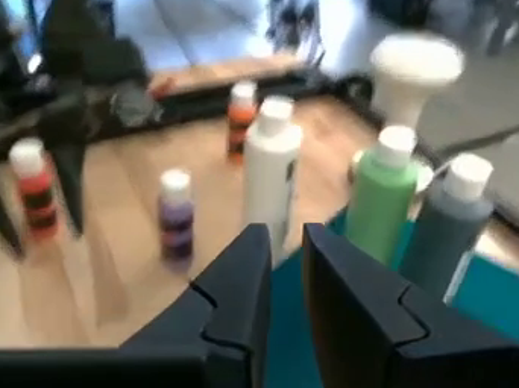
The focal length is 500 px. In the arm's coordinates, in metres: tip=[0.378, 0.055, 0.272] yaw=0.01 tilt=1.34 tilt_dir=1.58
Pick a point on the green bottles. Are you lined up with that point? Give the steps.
Green bottles: at (381, 200)
Spot straight below the gripper: below the picture
Gap right in the picture: about 0.093 m
Gap up in the picture: about 0.229 m
Picture right, in the arm's axes = (cos(yaw), sin(yaw)) = (cos(0.01), sin(0.01)) = (1.000, 0.010)
Picture up, in the arm's axes = (-sin(yaw), cos(yaw)) = (-0.010, 1.000)
Move = gap right * picture right + gap up * picture up = 0.093 * (1.000, 0.010) + 0.229 * (-0.010, 1.000) = (0.091, 0.230) m
Target = tip + move = (0.378, 0.055) + (0.091, 0.230) = (0.469, 0.285) m
Length of the move = sqrt(0.091^2 + 0.230^2) = 0.247 m
Lined up (within 0.02 m)? 0.247 >= 0.02, so no
